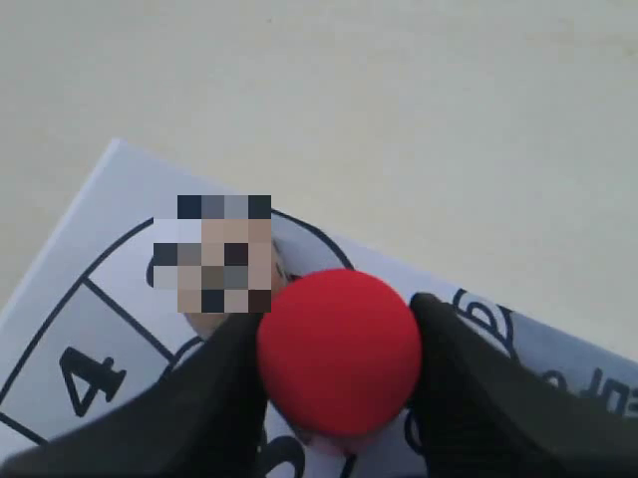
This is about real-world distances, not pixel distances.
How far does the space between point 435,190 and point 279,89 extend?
7.4 cm

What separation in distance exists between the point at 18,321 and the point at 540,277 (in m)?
0.179

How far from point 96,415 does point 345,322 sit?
10.7 cm

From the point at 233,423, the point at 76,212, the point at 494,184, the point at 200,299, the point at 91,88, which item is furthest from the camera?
the point at 91,88

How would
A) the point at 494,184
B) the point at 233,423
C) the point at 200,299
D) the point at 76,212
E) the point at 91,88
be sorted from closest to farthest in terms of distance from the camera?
the point at 233,423
the point at 200,299
the point at 494,184
the point at 76,212
the point at 91,88

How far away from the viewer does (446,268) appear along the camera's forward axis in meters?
0.160

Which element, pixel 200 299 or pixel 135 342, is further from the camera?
pixel 135 342

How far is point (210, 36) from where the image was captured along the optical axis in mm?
209

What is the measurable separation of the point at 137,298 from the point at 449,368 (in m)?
0.124

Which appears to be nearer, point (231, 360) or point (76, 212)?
point (231, 360)

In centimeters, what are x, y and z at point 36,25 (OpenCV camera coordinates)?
(-13.0, -9.0, 22.9)

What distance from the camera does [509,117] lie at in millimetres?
174

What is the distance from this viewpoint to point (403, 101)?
18.4 cm

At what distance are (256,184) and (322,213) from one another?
1.10 inches

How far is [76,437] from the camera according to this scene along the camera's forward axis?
63 mm

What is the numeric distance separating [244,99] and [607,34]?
0.446 feet

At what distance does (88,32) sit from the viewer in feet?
0.728

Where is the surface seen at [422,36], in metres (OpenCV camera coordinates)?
(0.041, -0.071, 0.192)

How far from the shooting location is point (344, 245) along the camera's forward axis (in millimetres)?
168

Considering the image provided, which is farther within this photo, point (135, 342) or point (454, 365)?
point (135, 342)

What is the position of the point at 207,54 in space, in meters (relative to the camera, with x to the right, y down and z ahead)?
(-0.046, -0.069, 0.206)

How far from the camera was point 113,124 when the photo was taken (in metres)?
0.202

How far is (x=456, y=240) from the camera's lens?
0.533ft
